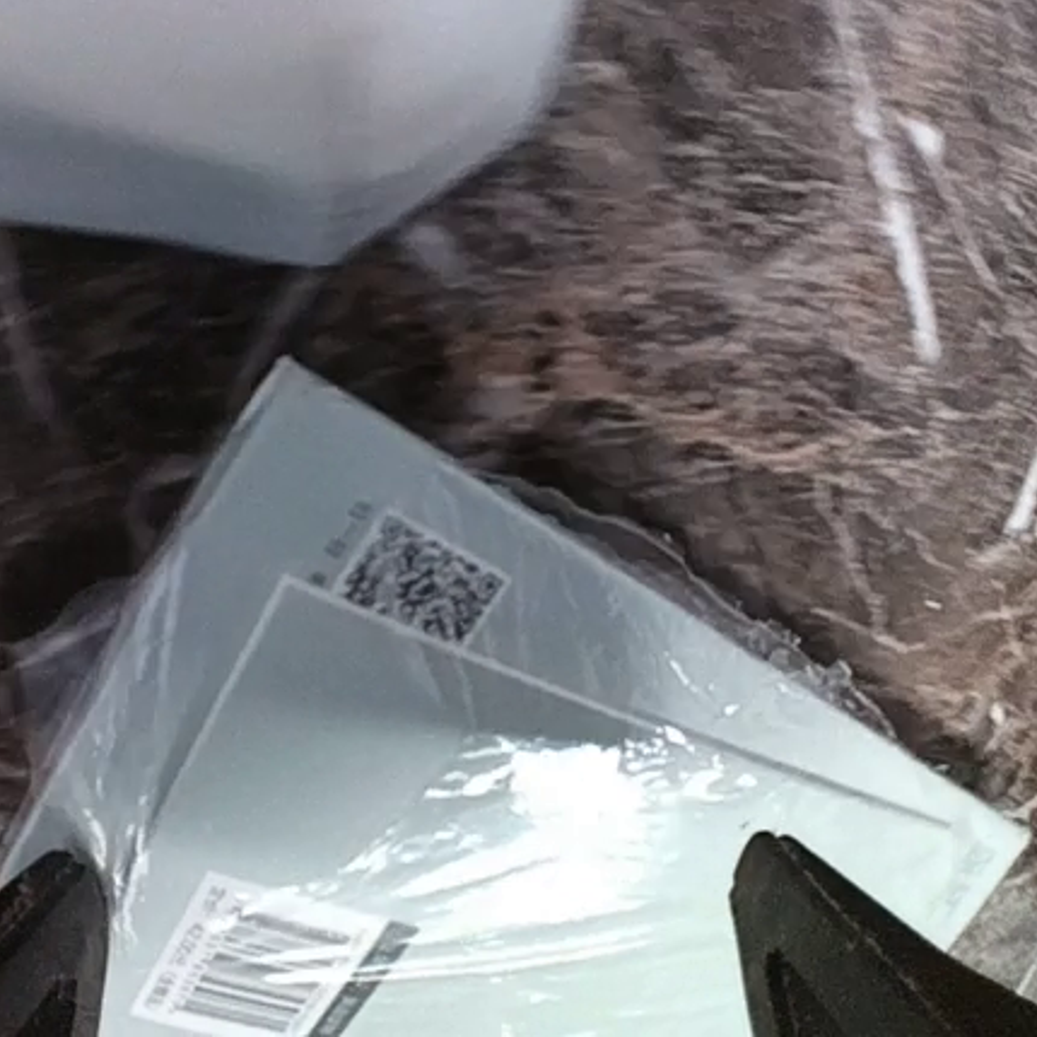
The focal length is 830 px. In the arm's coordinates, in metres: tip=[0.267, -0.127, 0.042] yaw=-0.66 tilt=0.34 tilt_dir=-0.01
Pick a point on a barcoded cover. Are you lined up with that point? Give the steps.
Barcoded cover: pixel (498, 797)
Going straight down, the gripper lands at: (377, 798)
Offset right in the image ~ 0.018 m
Offset up in the image ~ -0.004 m
Image right, in the arm's axes = (cos(yaw), sin(yaw)) = (cos(-0.66), sin(-0.66)) = (0.790, -0.613)
Image up, in the arm's axes = (-sin(yaw), cos(yaw)) = (0.613, 0.790)
Move = offset right * image right + offset up * image up = 0.018 * (0.790, -0.613) + (-0.004) * (0.613, 0.790) = (0.012, -0.014) m
Target = tip + move = (0.267, -0.127) + (0.012, -0.014) = (0.279, -0.141) m
Distance to move = sqrt(0.012**2 + (-0.014)**2) = 0.018 m
Lined up (within 0.02 m)? 0.018 < 0.02, so yes
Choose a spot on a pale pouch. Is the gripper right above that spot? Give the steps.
Pale pouch: pixel (88, 49)
Going straight down, the gripper lands at: (377, 798)
Offset right in the image ~ -0.030 m
Offset up in the image ~ 0.094 m
Image right, in the arm's axes = (cos(yaw), sin(yaw)) = (cos(-0.66), sin(-0.66)) = (0.790, -0.613)
Image up, in the arm's axes = (-sin(yaw), cos(yaw)) = (0.613, 0.790)
Move = offset right * image right + offset up * image up = -0.030 * (0.790, -0.613) + 0.094 * (0.613, 0.790) = (0.034, 0.093) m
Target = tip + move = (0.267, -0.127) + (0.034, 0.093) = (0.301, -0.034) m
Distance to move = sqrt(0.034**2 + 0.093**2) = 0.099 m
Lined up (within 0.02 m)? 0.099 >= 0.02, so no
